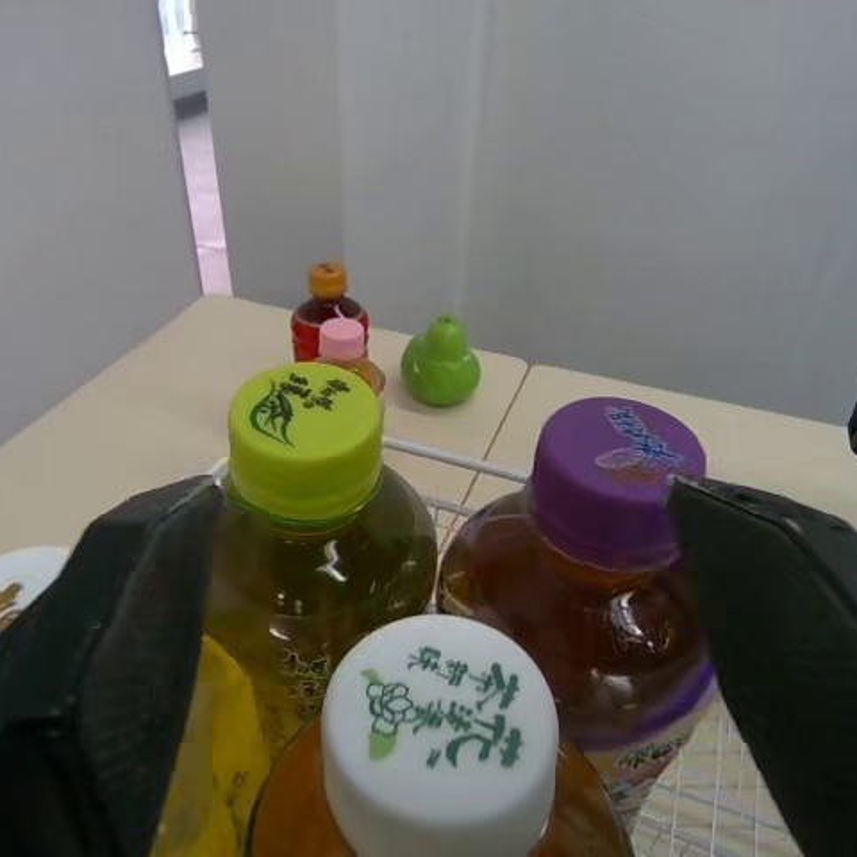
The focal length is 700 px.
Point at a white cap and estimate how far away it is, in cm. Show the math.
Location: (441, 722)
Edges: (322, 736), (557, 736)
Size in the image = 557 - 322 = 235 px
Actual size ≈ 2.9 cm
Depth = focal length × actual size / size in the image = 700 × 2.9 / 235 = 8.6 cm
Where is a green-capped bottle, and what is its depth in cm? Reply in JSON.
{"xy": [325, 536], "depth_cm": 15.5}
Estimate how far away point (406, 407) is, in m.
0.620
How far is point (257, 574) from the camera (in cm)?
15.6
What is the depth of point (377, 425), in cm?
14.7
